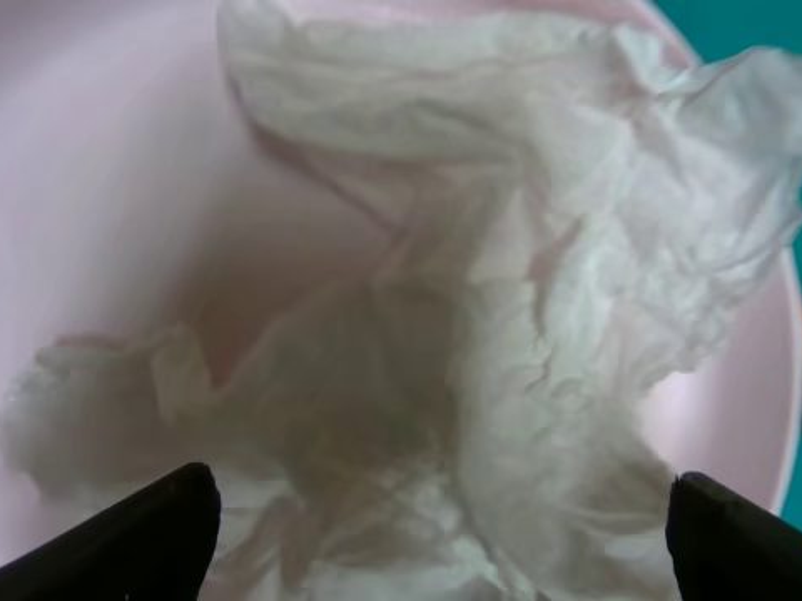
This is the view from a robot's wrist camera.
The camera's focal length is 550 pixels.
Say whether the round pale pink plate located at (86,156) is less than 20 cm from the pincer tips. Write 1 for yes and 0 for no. 1
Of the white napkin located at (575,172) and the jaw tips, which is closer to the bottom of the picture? the jaw tips
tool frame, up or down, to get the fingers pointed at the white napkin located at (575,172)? up
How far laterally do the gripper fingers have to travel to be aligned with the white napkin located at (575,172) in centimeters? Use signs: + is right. 2.6
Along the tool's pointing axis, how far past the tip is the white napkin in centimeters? 3.5
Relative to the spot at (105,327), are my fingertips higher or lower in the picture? lower
